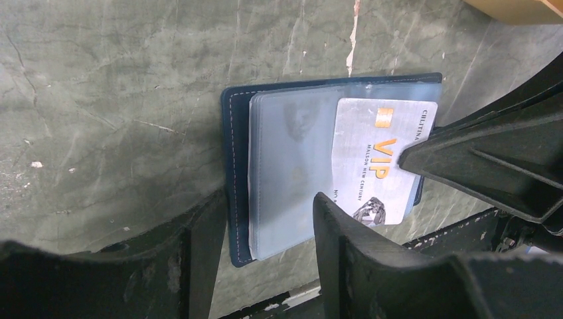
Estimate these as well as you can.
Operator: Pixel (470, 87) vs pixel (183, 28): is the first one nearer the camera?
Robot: no
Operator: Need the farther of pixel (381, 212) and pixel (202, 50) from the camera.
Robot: pixel (381, 212)
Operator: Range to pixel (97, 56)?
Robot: 10.5 centimeters
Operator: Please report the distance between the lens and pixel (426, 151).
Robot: 16.1 centimeters
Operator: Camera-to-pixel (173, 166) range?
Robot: 13.4 centimeters
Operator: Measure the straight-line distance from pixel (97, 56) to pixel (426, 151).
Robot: 16.4 centimeters
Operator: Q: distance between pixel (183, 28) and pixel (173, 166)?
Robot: 6.0 centimeters
